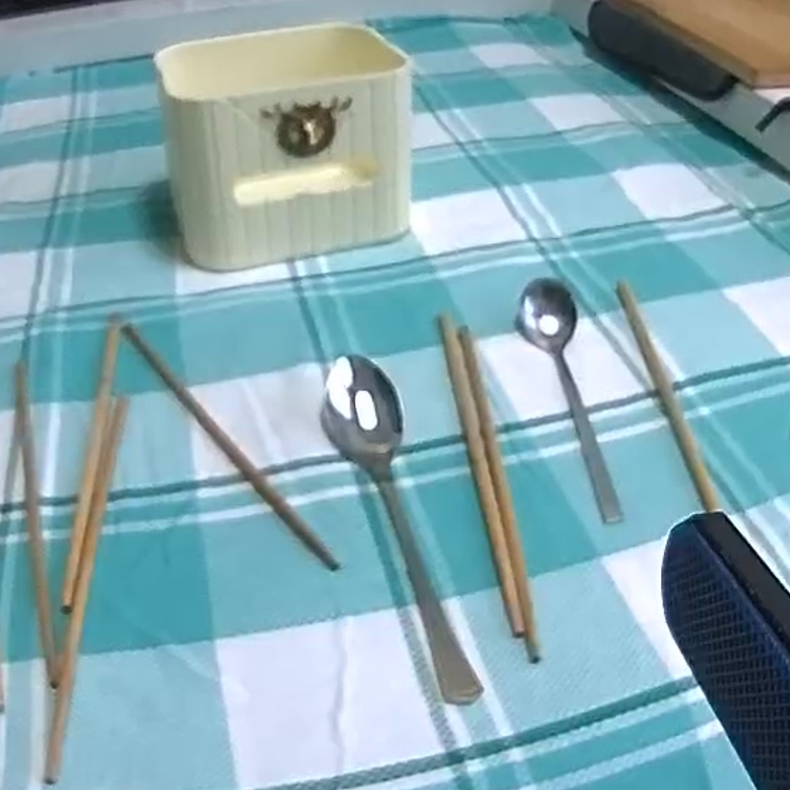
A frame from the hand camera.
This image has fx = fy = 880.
In the camera image, which way should you not move to go from the chopstick located at (145, 350) toward the large spoon located at (357, 395), left or right?
a. right
b. left
b. left
If the image were flipped vertically, which would be further left, the chopstick located at (145, 350) or the large spoon located at (357, 395)?
a. the chopstick
b. the large spoon
a. the chopstick
